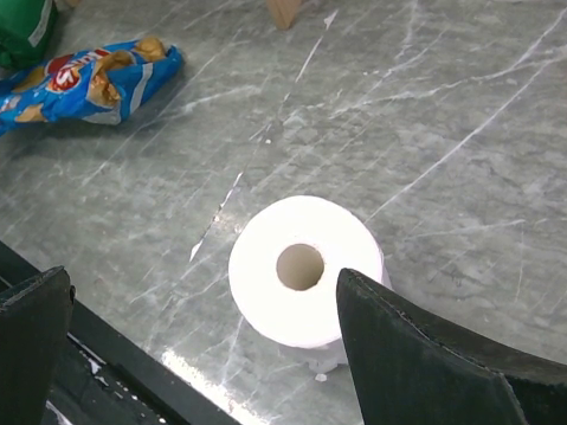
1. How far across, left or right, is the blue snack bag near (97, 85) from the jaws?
It comes to 12.4 centimeters left.
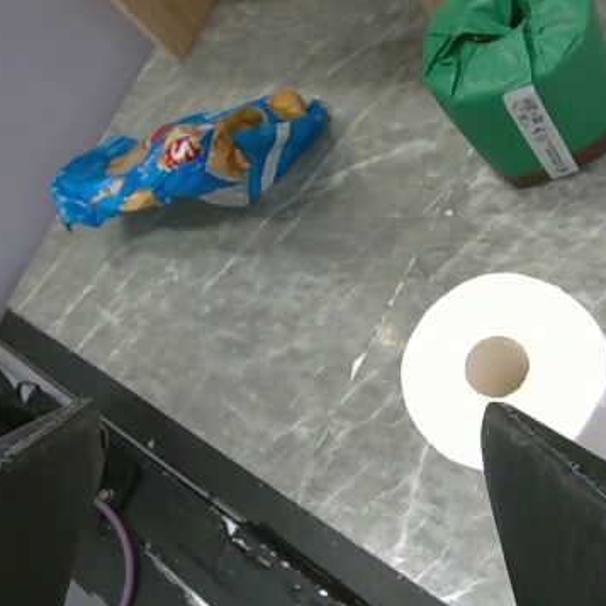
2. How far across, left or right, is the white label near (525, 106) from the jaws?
It comes to 13.4 centimeters right.
